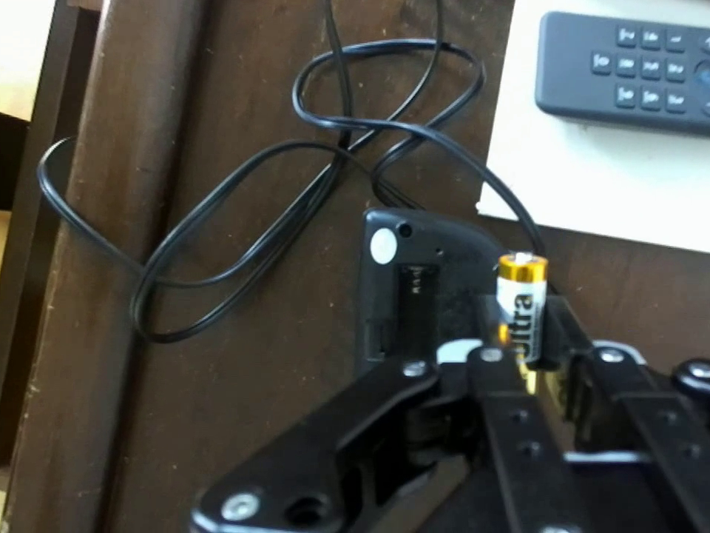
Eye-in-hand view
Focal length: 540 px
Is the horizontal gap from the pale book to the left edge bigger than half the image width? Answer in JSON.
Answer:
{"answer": "yes"}
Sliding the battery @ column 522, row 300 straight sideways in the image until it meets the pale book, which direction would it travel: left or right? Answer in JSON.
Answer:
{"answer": "right"}
